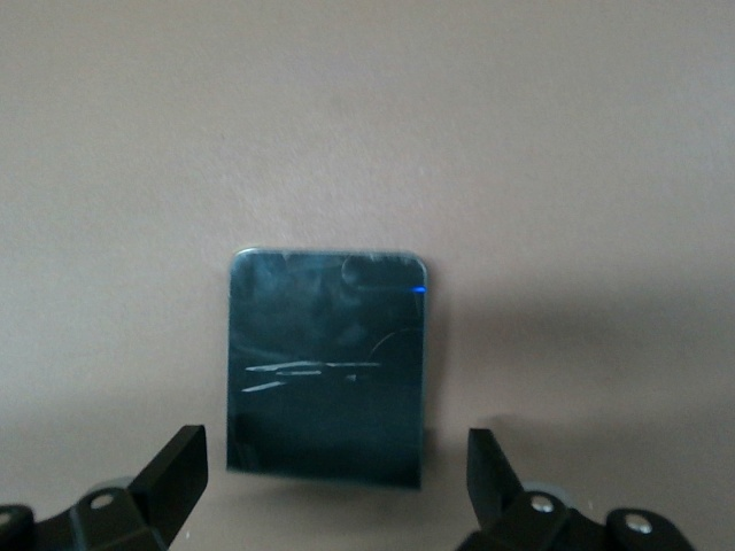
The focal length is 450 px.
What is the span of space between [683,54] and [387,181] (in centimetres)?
11.3

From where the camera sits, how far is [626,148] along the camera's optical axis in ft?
0.517

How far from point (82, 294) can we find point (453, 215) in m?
0.161

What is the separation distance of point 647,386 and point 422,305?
0.085 metres

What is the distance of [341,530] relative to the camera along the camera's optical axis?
17.4 centimetres

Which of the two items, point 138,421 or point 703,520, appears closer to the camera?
point 703,520

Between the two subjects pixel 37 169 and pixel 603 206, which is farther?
pixel 37 169

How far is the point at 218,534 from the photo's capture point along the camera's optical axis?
18.2 cm

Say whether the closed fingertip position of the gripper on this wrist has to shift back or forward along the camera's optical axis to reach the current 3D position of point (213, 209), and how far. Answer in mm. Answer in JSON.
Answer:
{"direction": "forward", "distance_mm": 19}

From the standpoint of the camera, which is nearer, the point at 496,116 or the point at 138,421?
the point at 496,116

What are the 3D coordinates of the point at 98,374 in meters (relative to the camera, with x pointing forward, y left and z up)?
(0.190, 0.117, -0.042)

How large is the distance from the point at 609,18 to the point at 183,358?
0.209 m

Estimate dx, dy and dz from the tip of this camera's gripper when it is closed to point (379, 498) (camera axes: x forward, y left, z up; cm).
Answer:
(0.7, -1.4, -2.6)

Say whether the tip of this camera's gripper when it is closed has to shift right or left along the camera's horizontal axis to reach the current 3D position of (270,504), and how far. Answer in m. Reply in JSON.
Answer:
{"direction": "left", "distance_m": 0.030}

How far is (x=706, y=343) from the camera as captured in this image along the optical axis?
15.3 cm

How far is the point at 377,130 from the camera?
6.77 inches

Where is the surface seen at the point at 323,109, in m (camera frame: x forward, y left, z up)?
(0.176, 0.019, 0.066)

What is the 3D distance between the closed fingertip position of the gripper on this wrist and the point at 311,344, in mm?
36

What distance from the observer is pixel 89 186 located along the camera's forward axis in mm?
191

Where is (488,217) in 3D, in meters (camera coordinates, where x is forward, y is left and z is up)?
(0.165, -0.044, 0.022)

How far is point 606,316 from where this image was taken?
159 mm

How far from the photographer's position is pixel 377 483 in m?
0.161

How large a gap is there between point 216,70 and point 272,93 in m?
0.027

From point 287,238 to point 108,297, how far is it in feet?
0.275

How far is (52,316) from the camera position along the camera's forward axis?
0.194 meters
